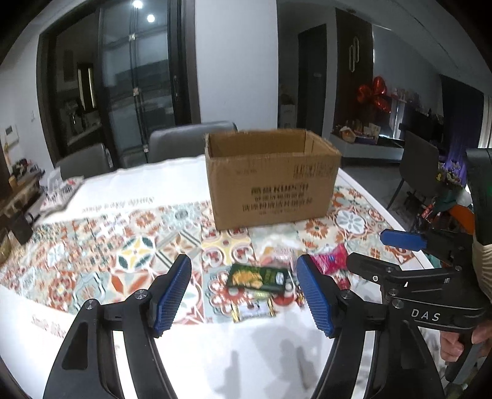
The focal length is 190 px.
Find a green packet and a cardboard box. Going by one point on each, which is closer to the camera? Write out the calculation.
Green packet: pixel (243, 276), depth ≈ 26.3 cm
Cardboard box: pixel (270, 176), depth ≈ 29.6 cm
Depths: 26.3 < 29.6
Closer: green packet
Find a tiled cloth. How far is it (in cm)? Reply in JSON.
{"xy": [103, 258], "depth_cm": 30.0}
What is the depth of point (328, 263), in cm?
26.9
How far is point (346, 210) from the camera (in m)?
0.404
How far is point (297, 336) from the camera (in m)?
0.200
